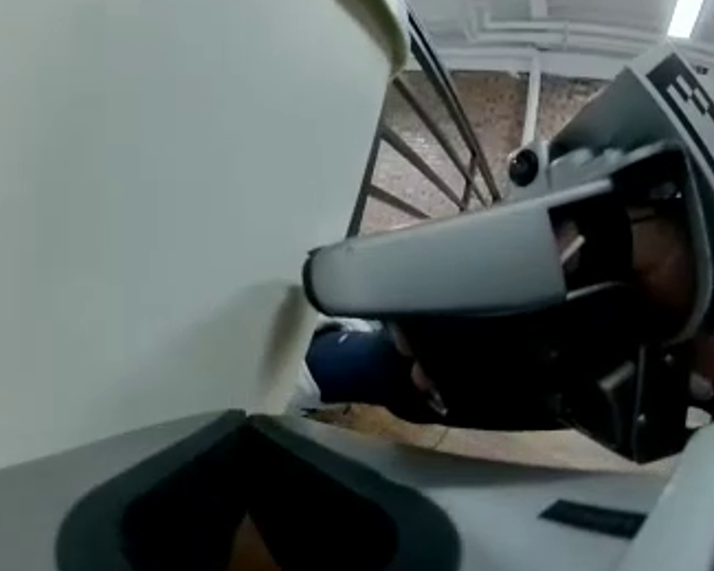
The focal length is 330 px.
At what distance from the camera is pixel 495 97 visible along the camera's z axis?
4.338m

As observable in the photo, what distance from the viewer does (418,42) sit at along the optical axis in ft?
3.704

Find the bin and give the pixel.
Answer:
(135, 128)

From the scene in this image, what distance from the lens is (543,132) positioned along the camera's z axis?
408.6 centimetres

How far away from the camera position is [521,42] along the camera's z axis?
379.0cm

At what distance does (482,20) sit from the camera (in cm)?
372.5

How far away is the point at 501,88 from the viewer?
429.4 centimetres

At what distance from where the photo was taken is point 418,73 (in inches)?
184.33
